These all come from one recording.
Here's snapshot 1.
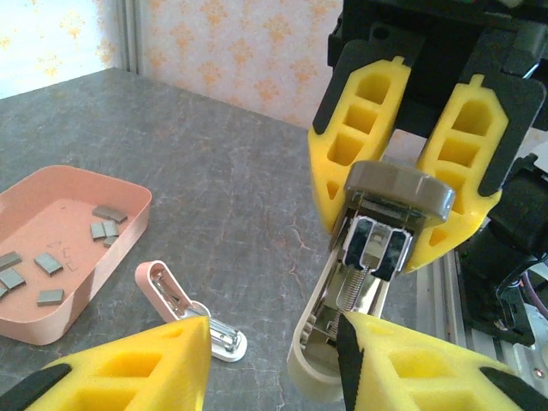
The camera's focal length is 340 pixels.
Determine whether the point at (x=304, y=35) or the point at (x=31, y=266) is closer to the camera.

the point at (x=31, y=266)

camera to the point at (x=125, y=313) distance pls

about 0.301m

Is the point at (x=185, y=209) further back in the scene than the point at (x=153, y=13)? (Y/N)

N

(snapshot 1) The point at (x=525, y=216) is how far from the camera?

about 0.337m

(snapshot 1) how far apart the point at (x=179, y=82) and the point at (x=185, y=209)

about 0.495m

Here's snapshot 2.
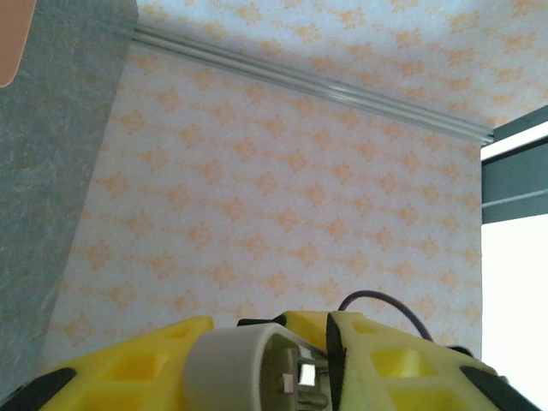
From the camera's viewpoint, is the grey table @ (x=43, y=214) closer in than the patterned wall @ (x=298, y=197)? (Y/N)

Y

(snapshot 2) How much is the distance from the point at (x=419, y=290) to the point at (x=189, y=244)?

about 0.562m

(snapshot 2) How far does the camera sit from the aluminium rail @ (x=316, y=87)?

about 0.814m

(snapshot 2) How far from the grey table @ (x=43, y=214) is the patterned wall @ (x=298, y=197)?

about 0.495m

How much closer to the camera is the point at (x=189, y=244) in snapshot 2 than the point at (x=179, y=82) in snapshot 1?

0.109m

